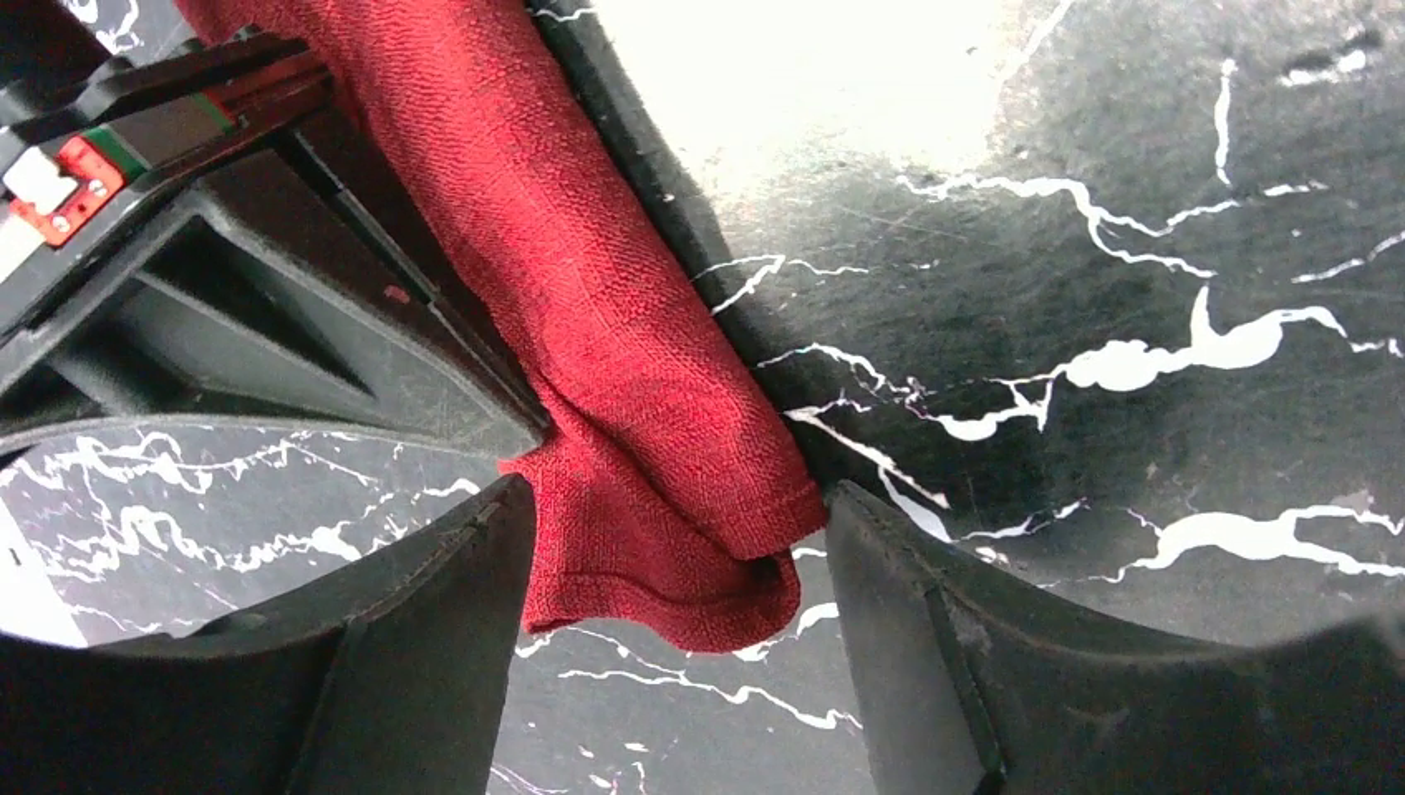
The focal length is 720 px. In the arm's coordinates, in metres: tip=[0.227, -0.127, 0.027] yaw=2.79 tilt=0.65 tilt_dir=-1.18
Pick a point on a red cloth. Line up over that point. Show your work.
Red cloth: at (680, 504)
Where the gripper would land: (678, 489)
Gap right in the image ≈ 0.003 m
Gap up in the image ≈ -0.001 m
Image right, in the arm's axes = (cos(yaw), sin(yaw)) = (cos(2.79), sin(2.79)) = (-0.939, 0.344)
Image up, in the arm's axes = (-sin(yaw), cos(yaw)) = (-0.344, -0.939)
Move = gap right · image right + gap up · image up = 0.003 · (-0.939, 0.344) + (-0.001) · (-0.344, -0.939) = (-0.002, 0.002) m
Goal = tip + move = (0.227, -0.127) + (-0.002, 0.002) = (0.225, -0.125) m
Length of the move = √((-0.002)² + 0.002²) = 0.003 m
Lined up already (within 0.02 m)? 0.003 < 0.02, so yes
